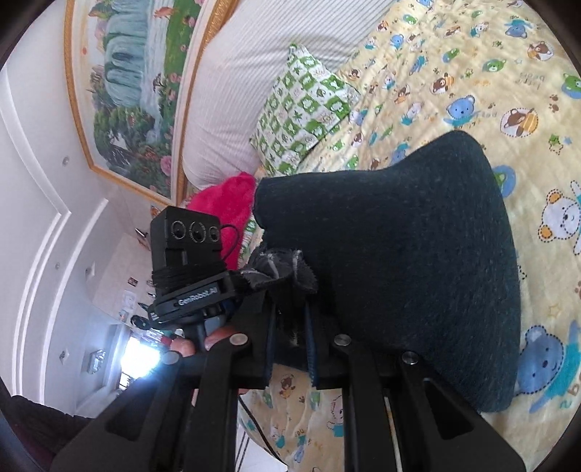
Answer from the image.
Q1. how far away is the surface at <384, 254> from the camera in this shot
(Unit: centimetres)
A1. 9

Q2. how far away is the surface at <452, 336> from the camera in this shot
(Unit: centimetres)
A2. 6

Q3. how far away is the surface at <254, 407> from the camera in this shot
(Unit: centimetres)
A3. 24

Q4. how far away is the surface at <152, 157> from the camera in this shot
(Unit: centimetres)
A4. 116

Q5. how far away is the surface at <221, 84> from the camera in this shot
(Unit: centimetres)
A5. 49

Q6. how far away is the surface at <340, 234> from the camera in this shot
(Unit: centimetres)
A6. 10

